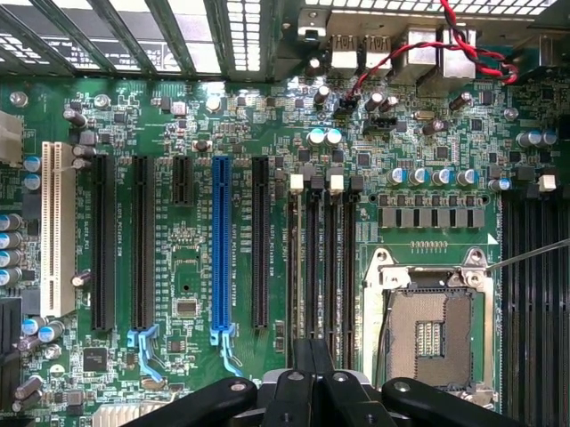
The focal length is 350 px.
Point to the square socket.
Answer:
(428,334)

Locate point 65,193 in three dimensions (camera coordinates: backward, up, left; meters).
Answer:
(-0.174, 0.012, 0.109)

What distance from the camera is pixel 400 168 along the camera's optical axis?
19.1 cm

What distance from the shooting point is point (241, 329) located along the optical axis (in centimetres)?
19.1

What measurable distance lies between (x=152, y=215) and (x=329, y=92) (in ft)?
0.39

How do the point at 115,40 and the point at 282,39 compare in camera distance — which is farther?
the point at 282,39

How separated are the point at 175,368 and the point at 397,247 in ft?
0.46

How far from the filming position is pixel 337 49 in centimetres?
18.0

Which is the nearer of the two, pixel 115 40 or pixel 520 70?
pixel 115 40

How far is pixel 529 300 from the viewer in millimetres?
201

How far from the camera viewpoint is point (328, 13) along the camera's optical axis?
0.532 ft

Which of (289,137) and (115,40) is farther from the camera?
(289,137)

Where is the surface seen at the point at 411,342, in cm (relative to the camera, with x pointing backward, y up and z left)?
(-19.7, -7.1, -7.2)

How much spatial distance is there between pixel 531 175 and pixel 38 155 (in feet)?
0.89

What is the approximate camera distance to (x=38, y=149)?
183 millimetres

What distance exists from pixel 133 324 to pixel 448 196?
18.6cm

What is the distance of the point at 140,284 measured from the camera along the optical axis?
0.18 metres

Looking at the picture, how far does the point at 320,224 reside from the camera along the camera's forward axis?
7.63 inches
